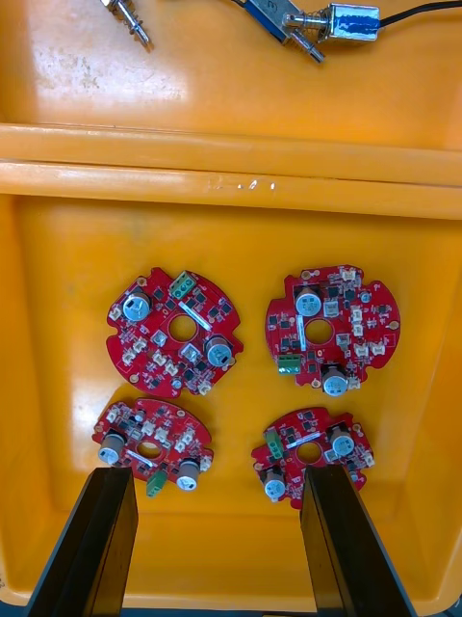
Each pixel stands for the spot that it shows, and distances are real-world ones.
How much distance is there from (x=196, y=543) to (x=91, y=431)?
12.6 centimetres

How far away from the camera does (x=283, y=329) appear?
0.875 feet

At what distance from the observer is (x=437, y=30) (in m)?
0.211

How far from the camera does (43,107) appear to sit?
0.223m

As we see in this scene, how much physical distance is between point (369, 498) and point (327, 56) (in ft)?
1.115

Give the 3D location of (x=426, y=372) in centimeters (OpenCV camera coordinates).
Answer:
(15.5, 5.6, 28.5)

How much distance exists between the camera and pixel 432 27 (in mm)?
211

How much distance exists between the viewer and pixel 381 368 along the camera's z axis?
26.5 cm

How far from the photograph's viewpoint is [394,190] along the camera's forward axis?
0.178 m

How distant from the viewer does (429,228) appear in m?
0.248

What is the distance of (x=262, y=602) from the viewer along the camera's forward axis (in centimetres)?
27.5

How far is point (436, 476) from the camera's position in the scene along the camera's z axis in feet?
0.916

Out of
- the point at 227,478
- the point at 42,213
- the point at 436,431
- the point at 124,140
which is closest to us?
the point at 124,140

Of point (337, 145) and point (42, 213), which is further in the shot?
point (42, 213)

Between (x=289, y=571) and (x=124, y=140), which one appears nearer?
(x=124, y=140)

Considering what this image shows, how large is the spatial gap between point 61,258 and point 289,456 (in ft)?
0.746

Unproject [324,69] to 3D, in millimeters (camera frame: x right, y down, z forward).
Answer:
(60, -133, 218)

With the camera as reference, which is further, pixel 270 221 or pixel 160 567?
pixel 160 567

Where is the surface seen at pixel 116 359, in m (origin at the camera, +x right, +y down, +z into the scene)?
(-0.073, 0.042, 0.264)

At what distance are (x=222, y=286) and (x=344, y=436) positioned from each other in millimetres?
142

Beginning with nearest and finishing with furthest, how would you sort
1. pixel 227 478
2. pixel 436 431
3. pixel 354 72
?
pixel 354 72
pixel 436 431
pixel 227 478

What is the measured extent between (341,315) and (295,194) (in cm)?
11.0

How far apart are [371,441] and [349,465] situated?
0.026 meters
